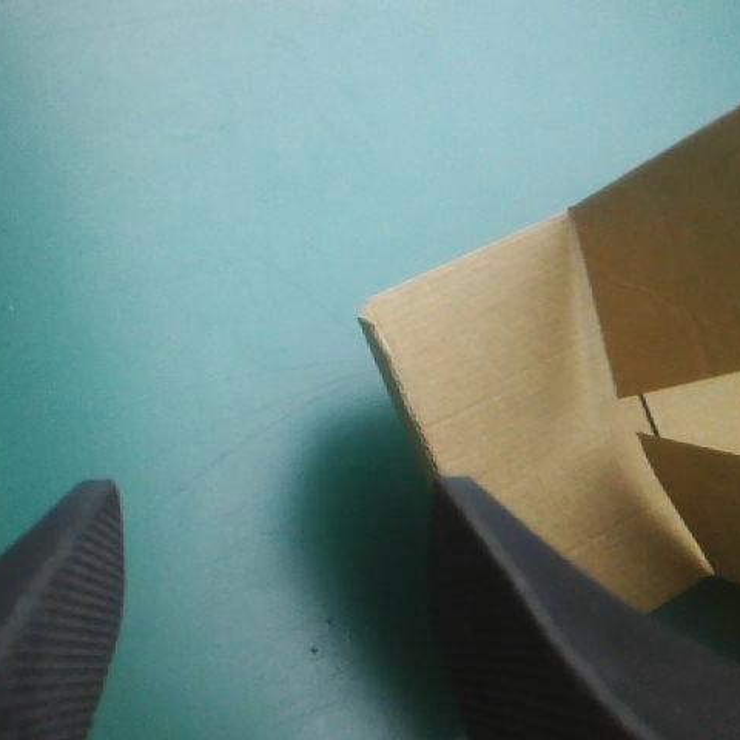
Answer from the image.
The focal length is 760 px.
Input: To get my fingers lined up with the teal-green cover at pixel (94,230), which way and how far do I move sideways? Report lengths in cm. Roughly is fine.
Output: left: 9
Input: If we only count the gripper's forward direction, how far is the teal-green cover at pixel (94,230) from the fingertips? Report lengths in cm. Roughly is fine.
Output: 30
